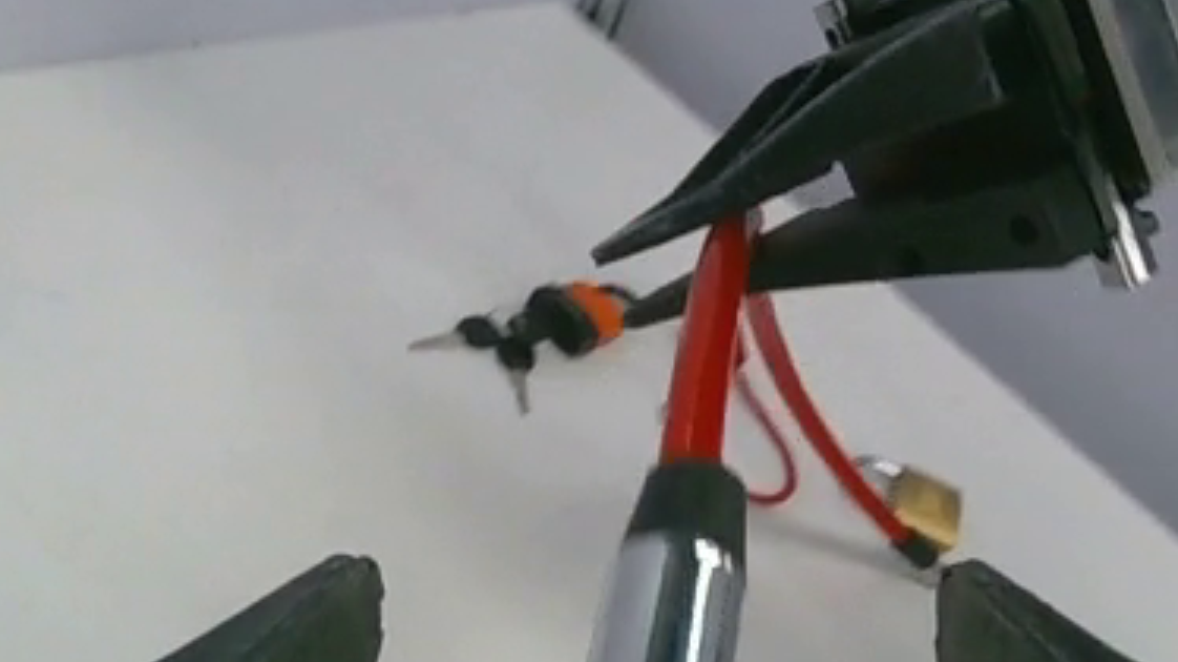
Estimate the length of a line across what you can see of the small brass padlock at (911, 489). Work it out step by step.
Real span ≈ 6.5 cm
Edges: (873, 458), (958, 528)
Apparent span = √((958 - 873)² + (528 - 458)²) = 110 px
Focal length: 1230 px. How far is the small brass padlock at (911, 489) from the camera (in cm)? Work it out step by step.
Depth = focal length · real span / apparent span = 1230 · 6.5 / 110 = 72.7 cm
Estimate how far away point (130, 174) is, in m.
0.667
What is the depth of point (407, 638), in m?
0.534
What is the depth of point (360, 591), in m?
0.138
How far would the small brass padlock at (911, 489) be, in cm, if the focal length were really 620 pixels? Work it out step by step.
Depth = focal length · real span / apparent span = 620 · 6.5 / 110 = 36.6 cm
